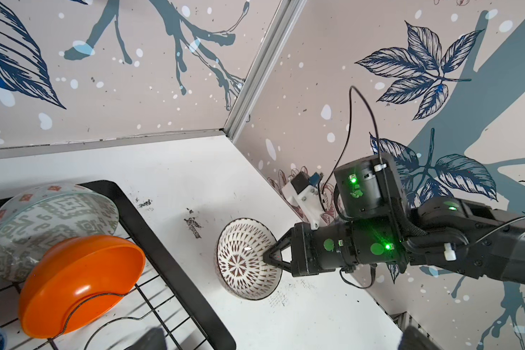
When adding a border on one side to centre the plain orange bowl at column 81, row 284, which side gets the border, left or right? Left
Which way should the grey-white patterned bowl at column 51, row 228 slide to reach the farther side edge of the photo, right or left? Right
